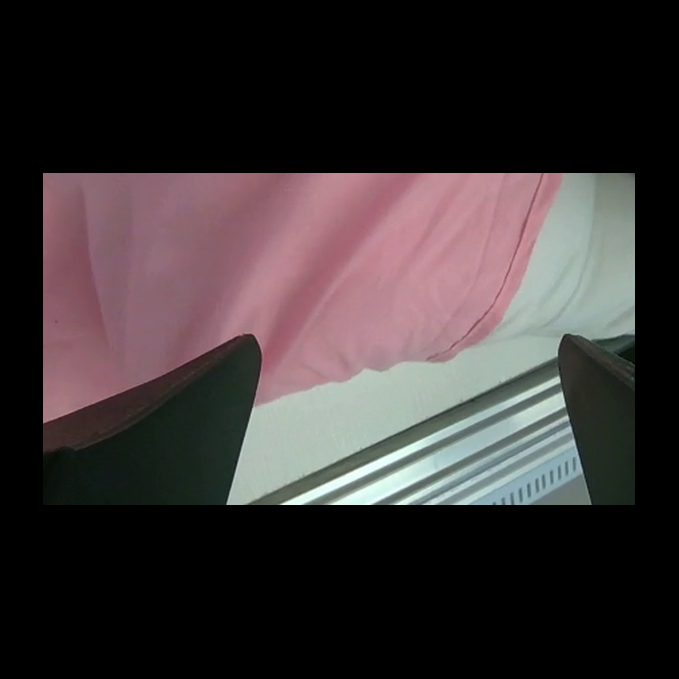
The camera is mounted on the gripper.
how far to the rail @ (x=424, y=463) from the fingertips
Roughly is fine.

34 cm

